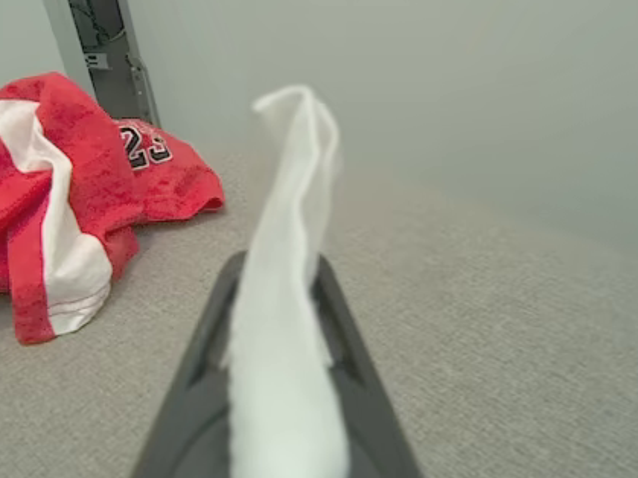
Is pixel [623, 390] nearer the camera than pixel [114, 12], or is it the reverse?
Answer:
pixel [623, 390]
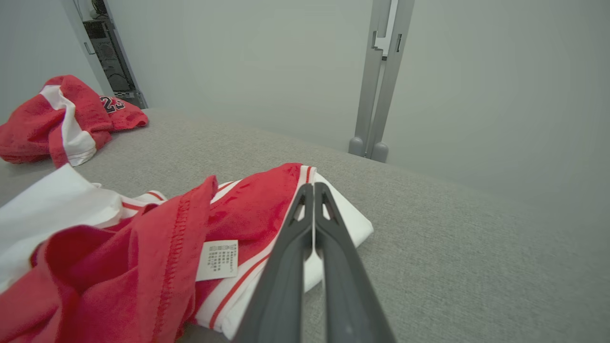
Is pixel [502, 101] nearer the camera than pixel [309, 80], or is it the reverse?
Answer:
pixel [502, 101]
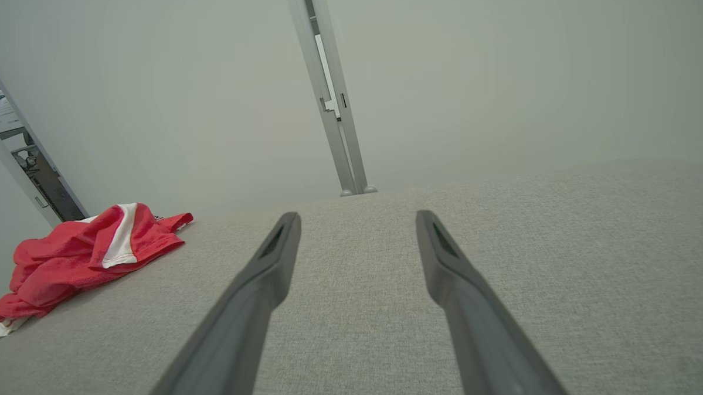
Is pixel [336, 258] nearer the camera than pixel [50, 50], or is it the reverse?
Answer:
pixel [336, 258]
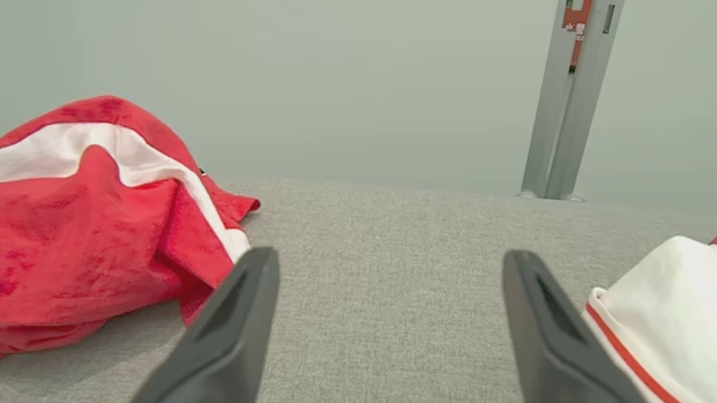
Is pixel [395, 246] nearer the camera than pixel [334, 296], or is it the reverse?
Answer:
pixel [334, 296]
